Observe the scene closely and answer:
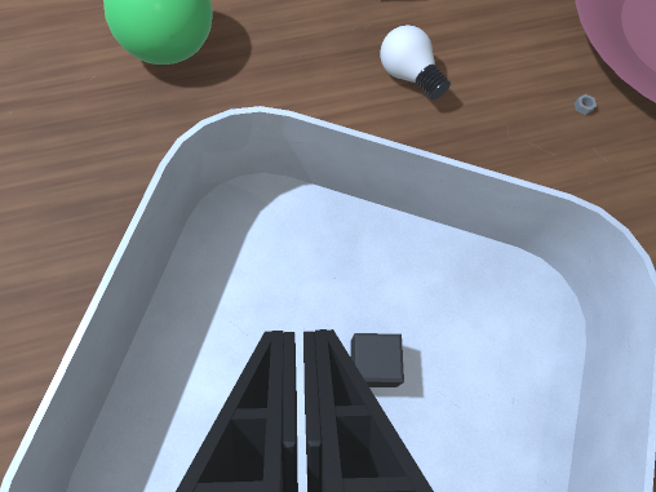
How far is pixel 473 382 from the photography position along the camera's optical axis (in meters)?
0.260

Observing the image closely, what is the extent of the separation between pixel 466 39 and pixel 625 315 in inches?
7.39

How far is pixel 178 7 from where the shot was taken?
0.896 feet

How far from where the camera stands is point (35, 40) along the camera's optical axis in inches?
12.45

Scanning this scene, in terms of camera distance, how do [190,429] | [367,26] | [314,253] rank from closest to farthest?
[190,429]
[314,253]
[367,26]

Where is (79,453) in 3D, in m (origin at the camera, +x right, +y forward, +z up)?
(-0.106, 0.234, -0.088)

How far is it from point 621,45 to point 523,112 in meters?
0.075

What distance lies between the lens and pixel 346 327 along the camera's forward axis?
26.5 cm

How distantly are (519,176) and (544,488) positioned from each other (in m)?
0.155

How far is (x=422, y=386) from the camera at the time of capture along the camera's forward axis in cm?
25.8

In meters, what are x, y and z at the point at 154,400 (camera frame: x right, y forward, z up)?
(-0.078, 0.246, -0.069)

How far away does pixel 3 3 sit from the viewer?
324 millimetres

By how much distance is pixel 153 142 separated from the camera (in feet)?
0.975

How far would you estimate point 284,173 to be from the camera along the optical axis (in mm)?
290

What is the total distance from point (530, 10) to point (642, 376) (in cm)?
23.7

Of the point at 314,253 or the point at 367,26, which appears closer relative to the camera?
the point at 314,253

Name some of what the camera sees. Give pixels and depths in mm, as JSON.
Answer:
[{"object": "bulb", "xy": [413, 60], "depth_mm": 301}, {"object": "nut", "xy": [588, 102], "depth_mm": 324}, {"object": "ball", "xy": [158, 8], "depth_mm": 269}, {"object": "cube", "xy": [379, 358], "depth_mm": 240}, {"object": "bin", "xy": [348, 253], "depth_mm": 279}]
